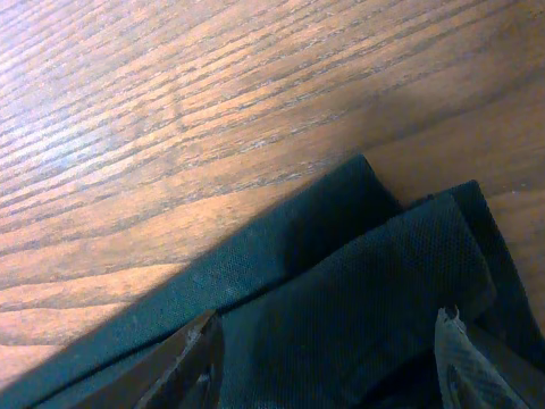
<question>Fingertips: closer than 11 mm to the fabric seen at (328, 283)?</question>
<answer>no</answer>
